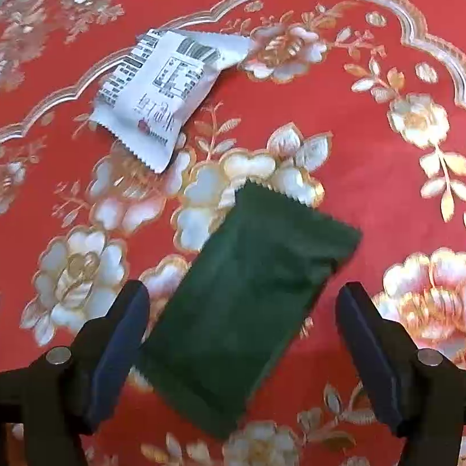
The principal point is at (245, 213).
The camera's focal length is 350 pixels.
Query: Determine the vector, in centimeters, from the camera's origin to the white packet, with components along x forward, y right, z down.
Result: [15.7, -3.5, -6.3]
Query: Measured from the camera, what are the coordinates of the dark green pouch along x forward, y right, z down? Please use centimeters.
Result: [13.1, 0.1, 3.6]
